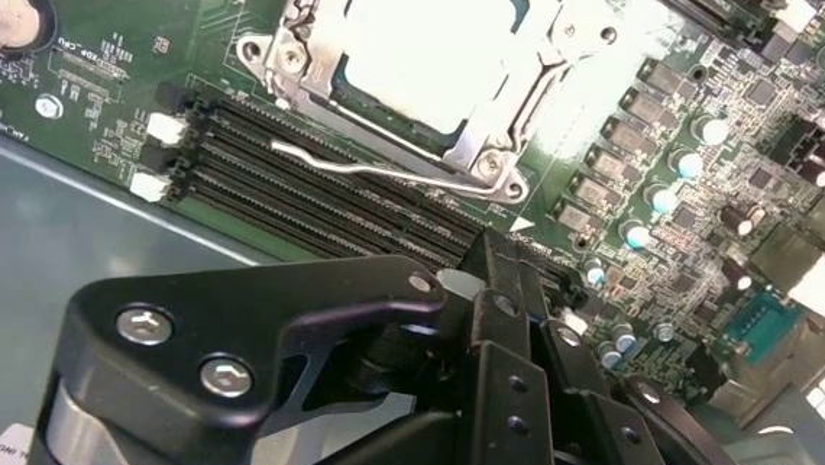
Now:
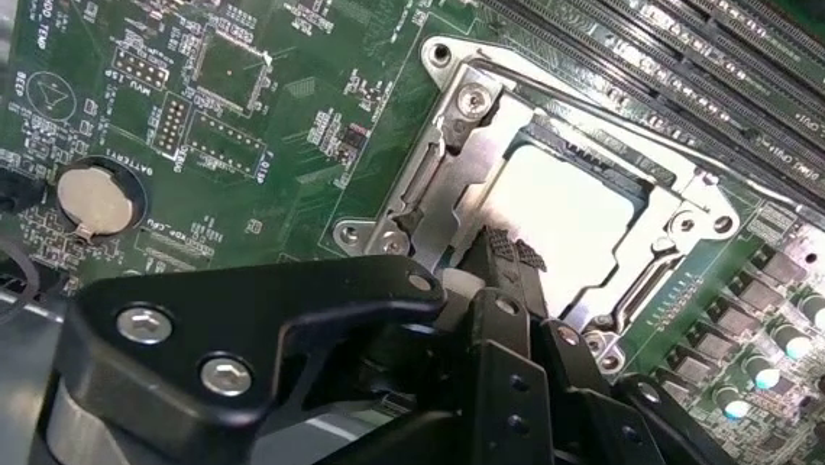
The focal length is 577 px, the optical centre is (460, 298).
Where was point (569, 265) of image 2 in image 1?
[460, 75]
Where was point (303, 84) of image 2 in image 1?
out of view
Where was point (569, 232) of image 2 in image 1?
[456, 37]
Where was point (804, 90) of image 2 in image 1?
out of view
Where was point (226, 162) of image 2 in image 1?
out of view
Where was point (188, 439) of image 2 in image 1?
on the gripper
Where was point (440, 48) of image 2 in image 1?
out of view
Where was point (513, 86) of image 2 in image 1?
out of view
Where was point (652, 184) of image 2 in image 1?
out of view
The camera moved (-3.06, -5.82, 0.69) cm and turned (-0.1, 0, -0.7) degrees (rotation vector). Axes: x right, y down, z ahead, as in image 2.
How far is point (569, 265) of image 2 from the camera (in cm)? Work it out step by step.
Same point in image 1: (460, 75)
Lens distortion: small
Without the rotation = (460, 75) rotated by (0.1, 0, 0.7) degrees = (463, 74)
Parallax in y = 74 - 265 = -191 px
Pixels from centre = 74 - 298 = -224 px
Depth = (focal length × move down - pixels from centre × move ahead) / parallax = (577 × (-5.82) - (-224) × 0.69) / (-191) = (-3358.14 - (-154.56)) / (-191) = -3203.58 / (-191) = 16.8 cm
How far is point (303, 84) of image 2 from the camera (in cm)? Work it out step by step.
Same point in image 1: out of view, so can't triangulate
Depth by eye ≈ 14.8 cm
